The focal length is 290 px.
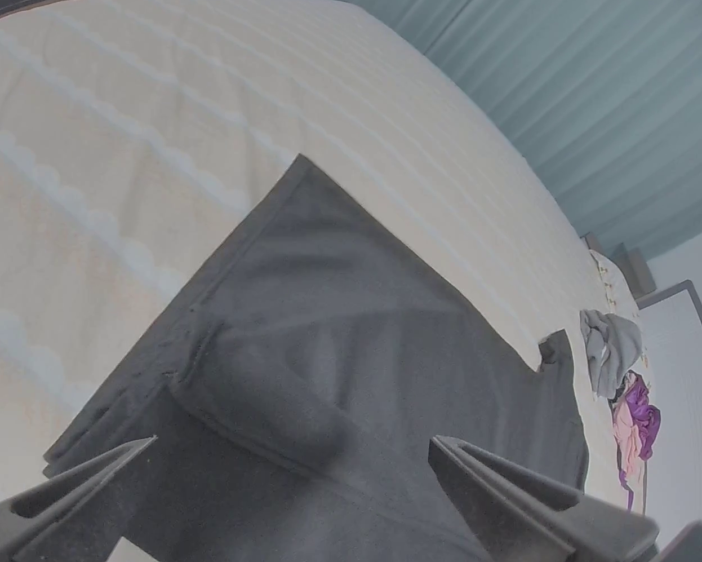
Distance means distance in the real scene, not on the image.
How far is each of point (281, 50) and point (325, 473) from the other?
19.16 inches

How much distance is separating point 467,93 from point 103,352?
1661 millimetres

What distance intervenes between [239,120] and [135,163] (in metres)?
0.107

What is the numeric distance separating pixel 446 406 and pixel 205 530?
0.194 metres

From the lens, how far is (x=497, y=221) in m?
0.489

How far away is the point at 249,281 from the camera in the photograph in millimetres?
169

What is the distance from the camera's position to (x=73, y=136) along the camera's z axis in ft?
0.445

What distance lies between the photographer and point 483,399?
26.1 cm

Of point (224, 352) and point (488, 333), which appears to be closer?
point (224, 352)

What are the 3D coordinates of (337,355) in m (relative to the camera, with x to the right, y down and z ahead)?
(-0.008, 0.047, 0.182)

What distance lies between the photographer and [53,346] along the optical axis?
0.306 ft

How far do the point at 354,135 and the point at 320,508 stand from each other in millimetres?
354

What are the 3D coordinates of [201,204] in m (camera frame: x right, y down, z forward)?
(-0.097, -0.053, 0.176)

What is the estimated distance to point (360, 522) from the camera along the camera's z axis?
0.468 feet

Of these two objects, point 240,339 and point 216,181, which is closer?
point 240,339

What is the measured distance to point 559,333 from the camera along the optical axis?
45.7cm

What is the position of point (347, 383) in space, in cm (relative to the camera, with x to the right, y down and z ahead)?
(-0.1, 6.4, 17.9)

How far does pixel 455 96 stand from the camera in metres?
0.858

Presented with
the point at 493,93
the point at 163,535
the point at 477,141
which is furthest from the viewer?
the point at 493,93

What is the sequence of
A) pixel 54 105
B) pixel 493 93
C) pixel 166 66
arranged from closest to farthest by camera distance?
pixel 54 105 < pixel 166 66 < pixel 493 93

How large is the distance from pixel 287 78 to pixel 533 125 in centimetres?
146.7

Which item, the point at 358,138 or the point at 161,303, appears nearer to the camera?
the point at 161,303

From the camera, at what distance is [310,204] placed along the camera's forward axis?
22.4 centimetres
